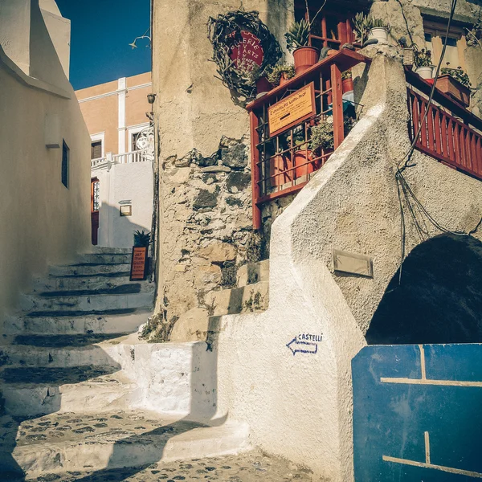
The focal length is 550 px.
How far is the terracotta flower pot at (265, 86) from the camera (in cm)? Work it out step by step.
Opposite edges: (264, 76), (264, 93)
True span ≈ 20.8 cm
Span in the image = 93 − 76 = 17 px
Depth = focal length × true span / span in the image = 550 × 20.8 / 17 = 672.9 cm
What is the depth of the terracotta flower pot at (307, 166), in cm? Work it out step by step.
Opposite edges: (305, 149), (305, 175)
True span ≈ 30.7 cm
Span in the image = 175 − 149 = 26 px
Depth = focal length × true span / span in the image = 550 × 30.7 / 26 = 649.4 cm
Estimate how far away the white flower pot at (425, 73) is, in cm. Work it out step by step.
Opposite edges: (415, 71), (433, 71)
True span ≈ 23.8 cm
Span in the image = 433 − 415 = 18 px
Depth = focal length × true span / span in the image = 550 × 23.8 / 18 = 727.2 cm
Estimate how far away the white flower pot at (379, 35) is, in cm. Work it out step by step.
Opposite edges: (368, 35), (388, 35)
True span ≈ 21.9 cm
Span in the image = 388 − 368 = 20 px
Depth = focal length × true span / span in the image = 550 × 21.9 / 20 = 602.2 cm
